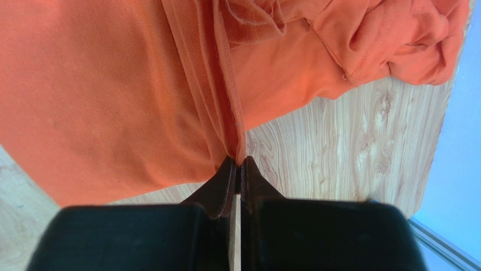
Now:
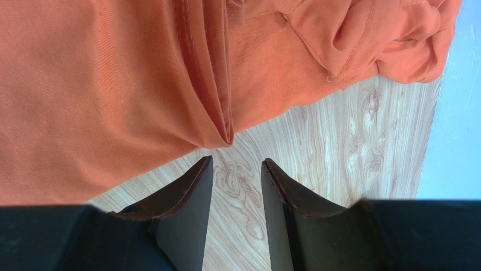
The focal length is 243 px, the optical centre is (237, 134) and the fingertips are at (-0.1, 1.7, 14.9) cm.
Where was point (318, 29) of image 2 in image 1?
[336, 32]
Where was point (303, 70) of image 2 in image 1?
[324, 66]
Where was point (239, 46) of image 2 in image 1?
[272, 47]
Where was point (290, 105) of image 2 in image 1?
[311, 95]
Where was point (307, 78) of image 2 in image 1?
[327, 74]
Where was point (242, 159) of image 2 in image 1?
[265, 138]
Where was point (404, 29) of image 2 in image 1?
[415, 35]
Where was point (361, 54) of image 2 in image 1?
[373, 55]
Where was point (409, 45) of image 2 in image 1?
[419, 49]
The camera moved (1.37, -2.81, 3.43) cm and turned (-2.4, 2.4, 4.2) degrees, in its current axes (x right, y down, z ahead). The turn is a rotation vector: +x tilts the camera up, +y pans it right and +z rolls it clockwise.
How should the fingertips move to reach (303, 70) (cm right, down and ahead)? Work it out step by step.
Same point in image 1: (324, 66)
Lens distortion: small
Without the rotation = (324, 66) rotated by (2.4, -2.4, -4.2) degrees = (308, 50)
Parallax in y = 50 - 70 = -20 px
Pixels from centre = 50 - 134 = -84 px
Depth = (focal length * move down - pixels from centre * move ahead) / parallax = (243 * (-2.81) - (-84) * 3.43) / (-20) = (-682.83 - (-288.12)) / (-20) = -394.71 / (-20) = 19.7 cm
Right of the camera = (x - centre x) * depth / focal length = (303 - 237) * 19.7 / 243 = 5.4 cm
Down from the camera = (y - centre y) * depth / focal length = (70 - 134) * 19.7 / 243 = -5.2 cm
Offset = (right, down, depth) - fingertips = (5.4, -5.2, 19.7) - (-0.1, 1.7, 14.9) = (5.5, -6.9, 4.8) cm
Would closing now pinch that exact spot? no
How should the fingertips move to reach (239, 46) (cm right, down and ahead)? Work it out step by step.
Same point in image 1: (272, 47)
Lens distortion: small
Without the rotation = (272, 47) rotated by (2.4, -2.4, -4.2) degrees = (255, 34)
Parallax in x = 255 - 239 = 16 px
Pixels from centre = 255 - 237 = 18 px
Depth = (focal length * move right - pixels from centre * move ahead) / parallax = (243 * 1.37 - 18 * 3.43) / 16 = (332.91 - 61.74) / 16 = 271.17 / 16 = 16.9 cm
Right of the camera = (x - centre x) * depth / focal length = (239 - 237) * 16.9 / 243 = 0.1 cm
Down from the camera = (y - centre y) * depth / focal length = (46 - 134) * 16.9 / 243 = -6.1 cm
Offset = (right, down, depth) - fingertips = (0.1, -6.1, 16.9) - (-0.1, 1.7, 14.9) = (0.2, -7.8, 2.0) cm
Would closing now pinch that exact spot? no
